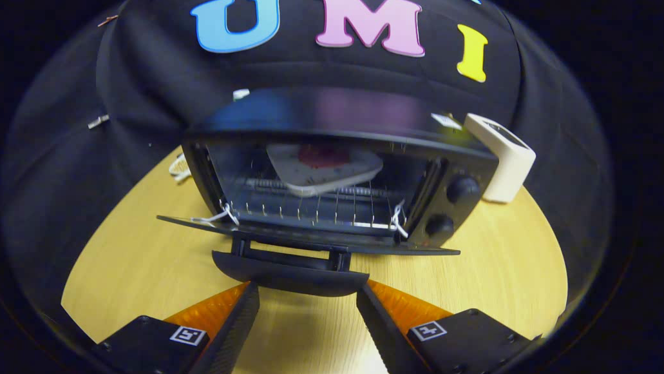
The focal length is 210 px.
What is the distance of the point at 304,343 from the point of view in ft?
0.542

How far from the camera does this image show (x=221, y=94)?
59.9 centimetres

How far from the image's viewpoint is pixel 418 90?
64.0cm

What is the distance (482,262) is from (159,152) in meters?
1.081

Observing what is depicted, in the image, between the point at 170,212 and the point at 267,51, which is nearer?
the point at 170,212

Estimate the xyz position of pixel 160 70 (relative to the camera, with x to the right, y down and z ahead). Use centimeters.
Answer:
(-59.6, -51.2, 45.1)

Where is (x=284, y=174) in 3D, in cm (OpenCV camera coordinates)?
(-6.1, -1.9, 26.9)

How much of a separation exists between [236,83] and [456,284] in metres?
0.826

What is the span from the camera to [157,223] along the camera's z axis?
0.276 meters

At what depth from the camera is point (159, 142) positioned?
2.053 feet

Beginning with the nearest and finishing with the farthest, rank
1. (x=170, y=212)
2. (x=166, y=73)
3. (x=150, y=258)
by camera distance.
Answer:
(x=150, y=258) → (x=170, y=212) → (x=166, y=73)

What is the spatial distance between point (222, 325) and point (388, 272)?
0.764ft

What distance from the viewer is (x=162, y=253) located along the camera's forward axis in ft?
0.756

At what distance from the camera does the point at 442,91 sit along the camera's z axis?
635mm

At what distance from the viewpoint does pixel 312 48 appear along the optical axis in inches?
20.96

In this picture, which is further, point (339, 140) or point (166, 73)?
point (166, 73)

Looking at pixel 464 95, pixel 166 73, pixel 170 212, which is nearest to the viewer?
pixel 170 212

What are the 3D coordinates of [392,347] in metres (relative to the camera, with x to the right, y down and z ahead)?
(0.031, 0.081, 0.064)

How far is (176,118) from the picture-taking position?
0.613 metres

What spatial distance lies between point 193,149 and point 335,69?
60.4 cm

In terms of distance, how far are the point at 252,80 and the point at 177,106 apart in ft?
1.035

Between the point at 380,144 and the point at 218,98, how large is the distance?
700mm
